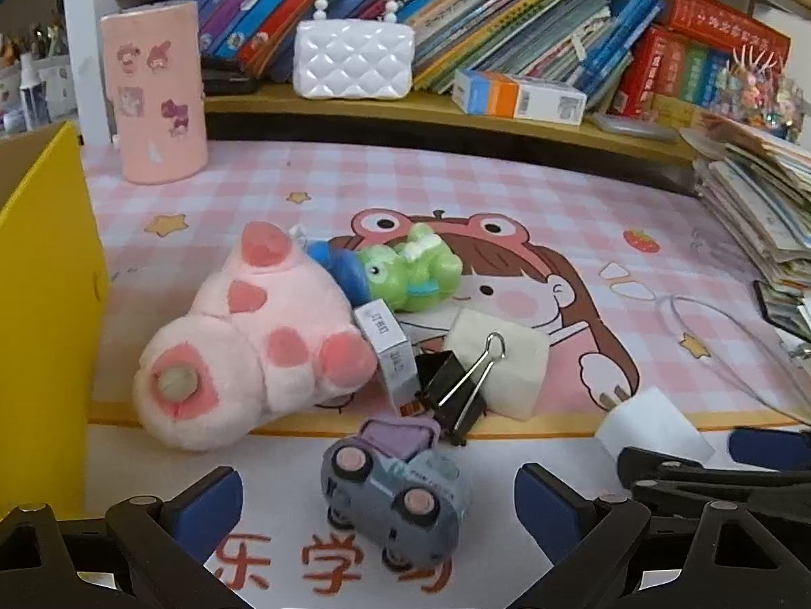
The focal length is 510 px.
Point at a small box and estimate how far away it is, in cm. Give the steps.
Pixel: (389, 350)
Opposite edges: (371, 301), (412, 402)
Span in pixels = √((412 - 371)² + (402 - 301)²) = 109 px
Real span ≈ 4.9 cm
Depth = focal length × real span / span in pixels = 510 × 4.9 / 109 = 22.9 cm
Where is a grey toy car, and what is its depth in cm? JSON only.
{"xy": [393, 498], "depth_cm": 17.3}
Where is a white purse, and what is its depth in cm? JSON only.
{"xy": [354, 57], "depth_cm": 45.8}
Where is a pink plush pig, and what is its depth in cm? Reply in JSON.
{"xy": [249, 350], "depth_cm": 19.5}
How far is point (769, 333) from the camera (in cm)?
33.4
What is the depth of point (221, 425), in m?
0.19
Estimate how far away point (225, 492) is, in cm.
12.5
